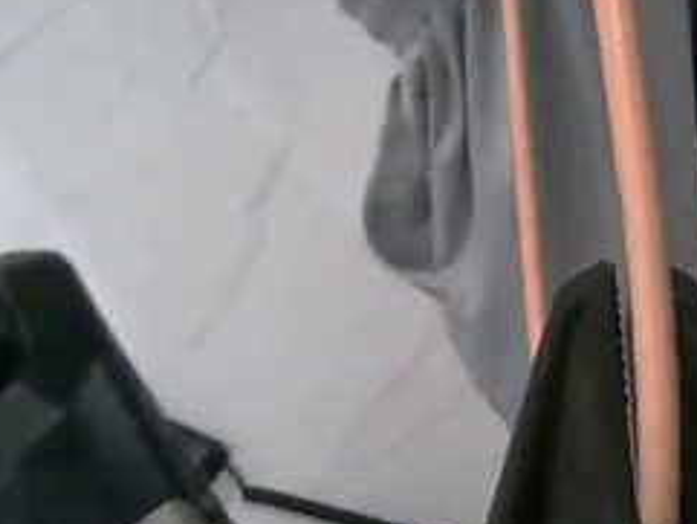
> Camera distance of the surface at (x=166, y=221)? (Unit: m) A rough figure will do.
1.79 m.
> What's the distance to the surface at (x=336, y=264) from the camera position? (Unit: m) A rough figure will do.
1.59 m.
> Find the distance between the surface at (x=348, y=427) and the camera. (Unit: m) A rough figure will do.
1.38 m.
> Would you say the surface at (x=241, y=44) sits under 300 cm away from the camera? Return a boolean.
True
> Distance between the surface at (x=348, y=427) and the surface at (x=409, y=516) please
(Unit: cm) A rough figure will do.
18 cm.
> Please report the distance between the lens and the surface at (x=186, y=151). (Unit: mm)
1905 mm.
